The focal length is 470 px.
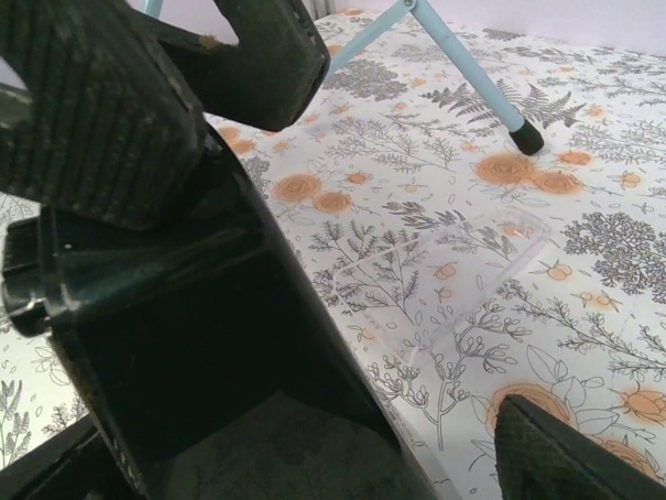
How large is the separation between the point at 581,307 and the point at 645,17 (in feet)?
1.264

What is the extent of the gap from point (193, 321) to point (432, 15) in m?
0.355

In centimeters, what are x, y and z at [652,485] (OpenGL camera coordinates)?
(4.1, -3.0, -6.2)

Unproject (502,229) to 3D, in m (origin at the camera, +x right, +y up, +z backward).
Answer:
(0.118, 0.014, -0.335)

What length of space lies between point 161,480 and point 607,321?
269 mm

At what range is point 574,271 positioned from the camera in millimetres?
301

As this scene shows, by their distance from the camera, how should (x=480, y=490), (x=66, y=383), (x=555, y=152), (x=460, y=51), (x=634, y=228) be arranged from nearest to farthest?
(x=480, y=490) → (x=66, y=383) → (x=634, y=228) → (x=460, y=51) → (x=555, y=152)

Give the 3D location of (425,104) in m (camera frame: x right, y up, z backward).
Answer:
(0.095, 0.151, -0.496)

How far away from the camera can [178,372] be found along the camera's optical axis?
0.208 feet

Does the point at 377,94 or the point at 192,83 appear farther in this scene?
the point at 377,94

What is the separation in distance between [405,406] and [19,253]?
21.7cm

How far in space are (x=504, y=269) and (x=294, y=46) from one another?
26.5 cm

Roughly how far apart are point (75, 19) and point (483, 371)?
0.833 ft

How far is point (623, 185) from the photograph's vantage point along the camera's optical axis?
35.6 cm

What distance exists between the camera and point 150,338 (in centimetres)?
5.9

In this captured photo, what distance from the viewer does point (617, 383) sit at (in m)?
0.241

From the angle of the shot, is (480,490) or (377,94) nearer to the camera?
(480,490)

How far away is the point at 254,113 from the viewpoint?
3.24 inches

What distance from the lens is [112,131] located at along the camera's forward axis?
4.5 centimetres

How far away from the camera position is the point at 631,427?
22.4cm

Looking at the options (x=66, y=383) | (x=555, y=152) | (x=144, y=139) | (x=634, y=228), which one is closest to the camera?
(x=144, y=139)

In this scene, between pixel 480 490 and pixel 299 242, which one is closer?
pixel 480 490

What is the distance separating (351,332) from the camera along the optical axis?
0.949 feet
